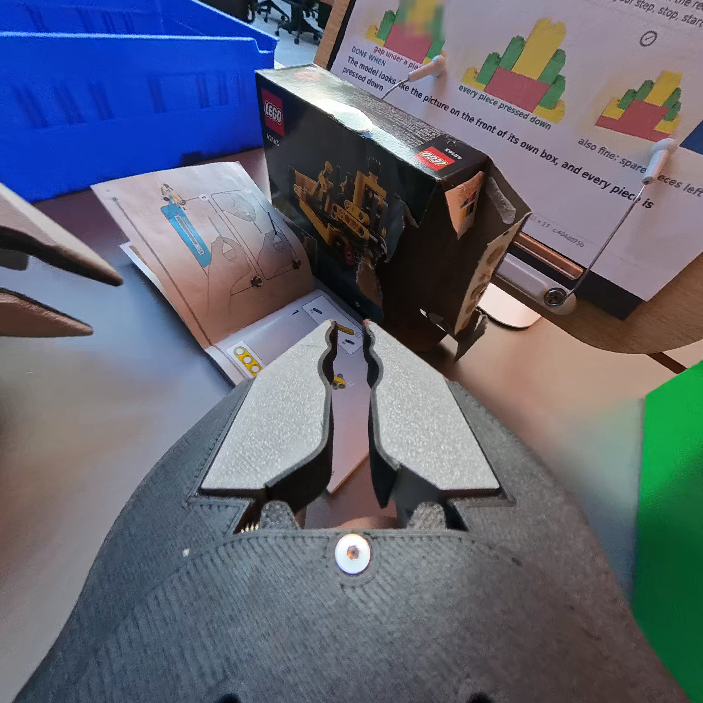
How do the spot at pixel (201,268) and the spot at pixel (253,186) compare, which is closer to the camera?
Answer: The spot at pixel (201,268).
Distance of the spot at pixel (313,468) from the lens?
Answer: 0.070 metres.
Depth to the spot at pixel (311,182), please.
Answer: 0.194 metres.
